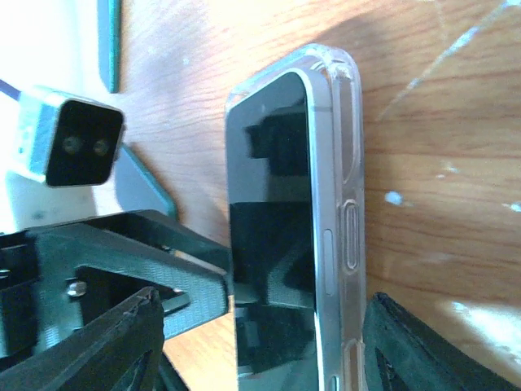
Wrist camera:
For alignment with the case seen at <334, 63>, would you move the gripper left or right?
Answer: right
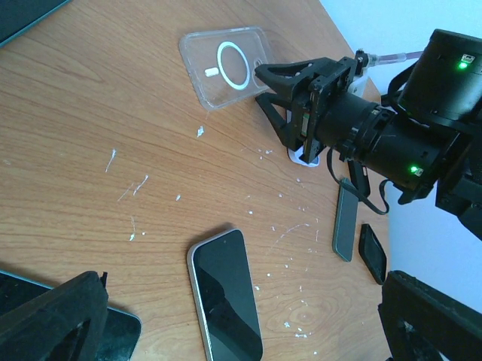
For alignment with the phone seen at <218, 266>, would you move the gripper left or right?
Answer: left
